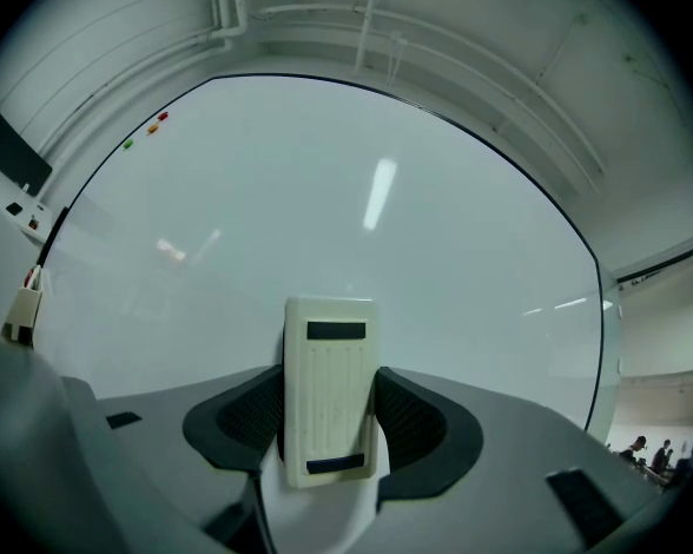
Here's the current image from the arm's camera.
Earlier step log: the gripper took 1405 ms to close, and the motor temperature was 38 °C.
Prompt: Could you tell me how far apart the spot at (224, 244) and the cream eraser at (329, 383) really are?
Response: 13.4 cm

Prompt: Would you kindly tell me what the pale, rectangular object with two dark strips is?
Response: A whiteboard eraser

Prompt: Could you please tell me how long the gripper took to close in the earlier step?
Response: The gripper took 1405 ms to close.

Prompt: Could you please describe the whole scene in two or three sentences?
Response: A gripper with dark, textured fingers is holding a cream whiteboard eraser in front of a large, mostly blank whiteboard. Three small coloured pieces are at the board's upper left, and a pale holder is at the left edge. White pipes run along the wall and ceiling above, and a few people are visible in the background at the lower right.

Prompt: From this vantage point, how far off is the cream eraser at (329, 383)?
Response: 7.9 cm

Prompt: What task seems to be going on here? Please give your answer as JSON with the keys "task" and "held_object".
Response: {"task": "wiping or preparing to wipe a whiteboard", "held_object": "whiteboard eraser"}

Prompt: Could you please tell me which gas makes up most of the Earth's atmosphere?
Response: Nitrogen makes up most of the Earth's atmosphere.

